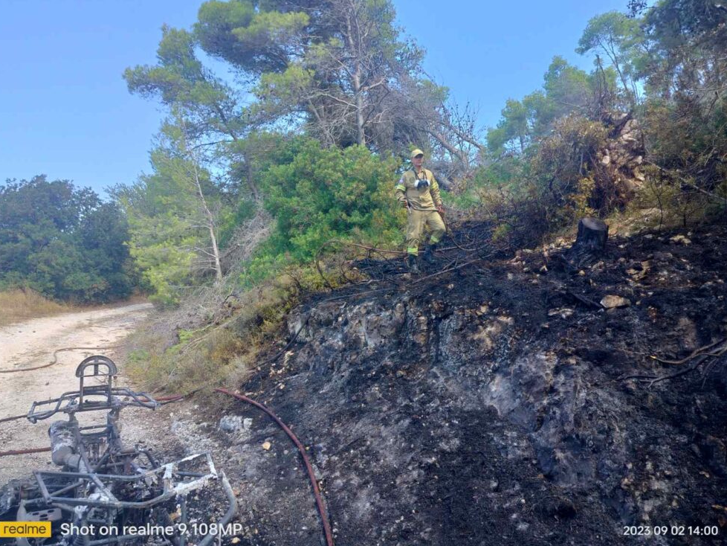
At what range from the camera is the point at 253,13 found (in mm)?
14496

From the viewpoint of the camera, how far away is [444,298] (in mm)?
5832

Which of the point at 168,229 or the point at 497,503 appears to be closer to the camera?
the point at 497,503

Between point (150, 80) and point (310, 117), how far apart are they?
7.21 meters

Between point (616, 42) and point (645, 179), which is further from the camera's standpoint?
point (616, 42)

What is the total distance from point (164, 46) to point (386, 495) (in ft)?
58.3

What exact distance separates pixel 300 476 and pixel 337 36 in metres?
13.8

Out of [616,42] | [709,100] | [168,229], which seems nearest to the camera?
[709,100]

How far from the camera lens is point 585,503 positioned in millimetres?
3197

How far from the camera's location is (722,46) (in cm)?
791

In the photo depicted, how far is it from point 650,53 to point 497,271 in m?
10.0

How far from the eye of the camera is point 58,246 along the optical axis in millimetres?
22095

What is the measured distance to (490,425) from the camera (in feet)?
13.7

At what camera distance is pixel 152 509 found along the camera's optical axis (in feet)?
13.0

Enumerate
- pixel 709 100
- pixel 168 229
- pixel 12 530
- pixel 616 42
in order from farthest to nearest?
1. pixel 616 42
2. pixel 168 229
3. pixel 709 100
4. pixel 12 530

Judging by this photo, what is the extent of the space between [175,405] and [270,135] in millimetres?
7758

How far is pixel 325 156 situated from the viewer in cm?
999

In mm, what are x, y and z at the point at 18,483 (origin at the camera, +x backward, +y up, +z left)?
(-3869, -1835, 3008)

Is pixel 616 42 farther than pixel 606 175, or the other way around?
pixel 616 42

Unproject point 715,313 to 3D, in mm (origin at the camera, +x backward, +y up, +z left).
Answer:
(-3909, -351, -3049)

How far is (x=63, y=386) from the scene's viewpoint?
26.8ft

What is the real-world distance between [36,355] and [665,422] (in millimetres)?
12124

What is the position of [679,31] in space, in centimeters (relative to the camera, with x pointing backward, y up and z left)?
(-994, 533, -696)
